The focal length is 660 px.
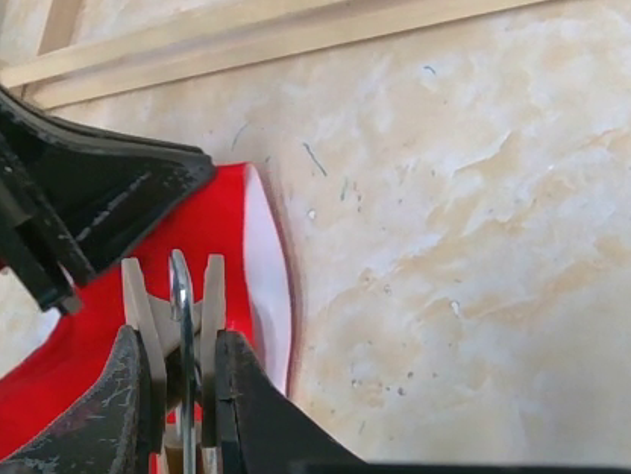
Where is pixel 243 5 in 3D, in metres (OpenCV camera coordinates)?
(-0.035, -0.111, 0.314)

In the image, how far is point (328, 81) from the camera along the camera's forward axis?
33.4 centimetres

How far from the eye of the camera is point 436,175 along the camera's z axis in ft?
0.944

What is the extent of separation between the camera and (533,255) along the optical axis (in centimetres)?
25.6

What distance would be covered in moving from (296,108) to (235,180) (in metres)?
0.050

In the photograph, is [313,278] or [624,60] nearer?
[624,60]

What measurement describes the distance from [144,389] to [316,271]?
0.202m

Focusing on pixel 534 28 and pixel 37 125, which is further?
pixel 534 28

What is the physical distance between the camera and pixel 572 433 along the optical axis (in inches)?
9.13

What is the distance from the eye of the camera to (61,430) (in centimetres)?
8.3

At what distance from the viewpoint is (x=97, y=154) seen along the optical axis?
26.7 centimetres

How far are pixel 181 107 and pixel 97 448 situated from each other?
1.101 feet

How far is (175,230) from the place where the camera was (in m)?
0.319

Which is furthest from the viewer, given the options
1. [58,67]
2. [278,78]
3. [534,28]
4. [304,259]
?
[58,67]

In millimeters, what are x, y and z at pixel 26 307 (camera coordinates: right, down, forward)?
(-198, 48, 425)

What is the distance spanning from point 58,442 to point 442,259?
213 mm

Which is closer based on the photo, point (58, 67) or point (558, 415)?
point (558, 415)

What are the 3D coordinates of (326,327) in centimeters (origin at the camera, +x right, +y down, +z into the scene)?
(0.4, 4.0, 29.5)

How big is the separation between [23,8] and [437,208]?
0.453 metres

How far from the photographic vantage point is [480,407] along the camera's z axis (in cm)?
25.0

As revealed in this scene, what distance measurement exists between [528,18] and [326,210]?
11.5cm

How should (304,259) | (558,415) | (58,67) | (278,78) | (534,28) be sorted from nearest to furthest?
(558,415) < (534,28) < (304,259) < (278,78) < (58,67)

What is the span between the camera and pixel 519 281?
256 millimetres
